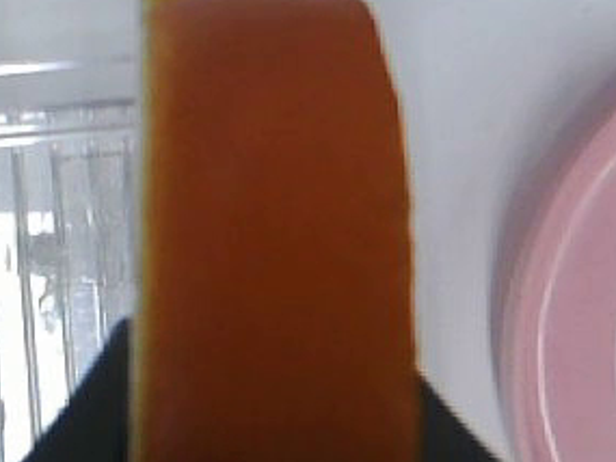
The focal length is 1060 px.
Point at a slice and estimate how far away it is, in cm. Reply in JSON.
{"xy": [273, 372], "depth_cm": 7.1}
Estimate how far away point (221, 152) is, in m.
0.072
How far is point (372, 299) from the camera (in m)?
0.073
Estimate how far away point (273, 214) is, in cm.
7.2
